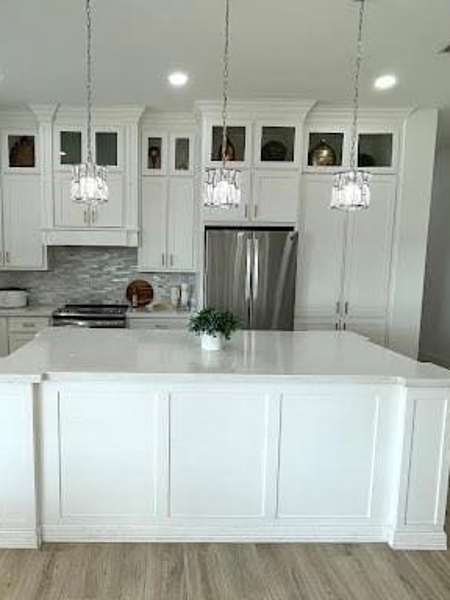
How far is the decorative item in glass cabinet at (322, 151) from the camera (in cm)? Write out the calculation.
Edge pixels: (308, 155), (336, 155)
True size ≈ 27.9 cm
Size in pixels = 336 − 308 = 28 px
Focal length ≈ 390 px
Distance from the camera = focal length × true size / size in pixels = 390 × 27.9 / 28 = 388.6 cm
